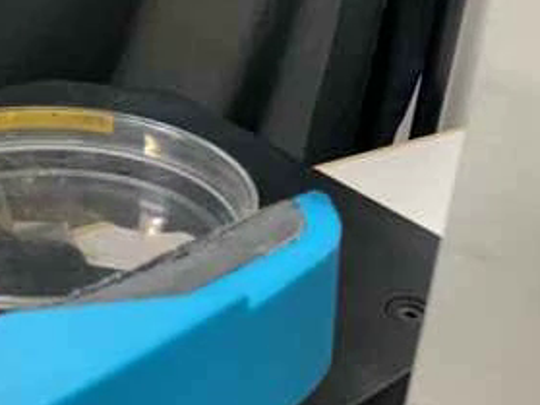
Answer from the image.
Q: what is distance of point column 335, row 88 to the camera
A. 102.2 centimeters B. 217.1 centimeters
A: A. 102.2 centimeters
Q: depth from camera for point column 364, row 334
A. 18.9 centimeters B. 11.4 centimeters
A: A. 18.9 centimeters
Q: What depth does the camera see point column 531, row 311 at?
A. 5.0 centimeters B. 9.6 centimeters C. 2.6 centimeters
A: B. 9.6 centimeters
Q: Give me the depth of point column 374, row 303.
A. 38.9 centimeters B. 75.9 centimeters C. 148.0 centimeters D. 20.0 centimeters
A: D. 20.0 centimeters
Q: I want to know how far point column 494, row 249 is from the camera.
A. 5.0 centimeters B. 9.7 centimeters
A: B. 9.7 centimeters
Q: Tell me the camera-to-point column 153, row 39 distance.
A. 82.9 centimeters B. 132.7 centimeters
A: A. 82.9 centimeters
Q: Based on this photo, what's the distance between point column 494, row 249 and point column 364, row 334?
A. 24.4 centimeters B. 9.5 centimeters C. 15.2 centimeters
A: B. 9.5 centimeters
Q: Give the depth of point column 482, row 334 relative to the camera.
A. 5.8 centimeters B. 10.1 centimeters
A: B. 10.1 centimeters
